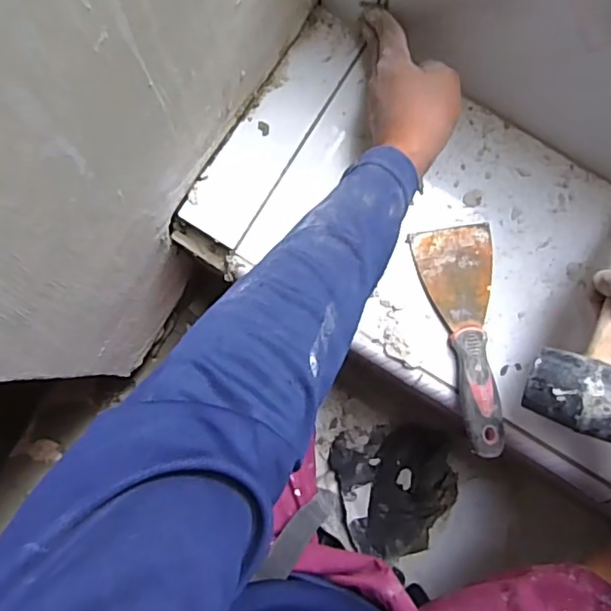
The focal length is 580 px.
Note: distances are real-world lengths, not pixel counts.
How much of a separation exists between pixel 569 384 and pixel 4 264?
341 millimetres

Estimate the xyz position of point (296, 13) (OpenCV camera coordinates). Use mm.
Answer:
(-8, -253, 507)

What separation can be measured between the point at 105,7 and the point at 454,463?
0.646 m

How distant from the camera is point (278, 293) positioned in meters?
0.353

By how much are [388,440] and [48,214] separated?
0.522 metres

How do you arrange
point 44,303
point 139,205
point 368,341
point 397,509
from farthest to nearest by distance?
point 397,509 → point 368,341 → point 139,205 → point 44,303

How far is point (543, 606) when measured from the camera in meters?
0.454

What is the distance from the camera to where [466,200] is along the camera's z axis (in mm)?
535

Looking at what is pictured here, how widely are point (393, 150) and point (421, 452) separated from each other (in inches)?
16.99

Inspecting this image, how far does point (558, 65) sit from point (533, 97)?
36 millimetres

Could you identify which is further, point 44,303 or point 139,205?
point 139,205

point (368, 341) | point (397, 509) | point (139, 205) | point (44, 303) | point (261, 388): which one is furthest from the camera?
point (397, 509)

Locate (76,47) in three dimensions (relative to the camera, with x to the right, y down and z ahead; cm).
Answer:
(-10.6, -11.9, 27.0)

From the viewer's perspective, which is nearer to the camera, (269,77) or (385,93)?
(385,93)

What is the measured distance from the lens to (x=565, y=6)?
55.1 cm

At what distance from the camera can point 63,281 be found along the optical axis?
39.7cm

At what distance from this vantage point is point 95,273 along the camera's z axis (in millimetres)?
439

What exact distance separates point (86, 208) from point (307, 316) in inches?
6.13

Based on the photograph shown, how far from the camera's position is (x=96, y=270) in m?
0.439

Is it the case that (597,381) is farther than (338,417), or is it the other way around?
(338,417)

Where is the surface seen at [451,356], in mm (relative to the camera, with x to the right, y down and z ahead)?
(130, 45, 520)

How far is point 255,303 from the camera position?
0.348m

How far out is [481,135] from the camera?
541 mm
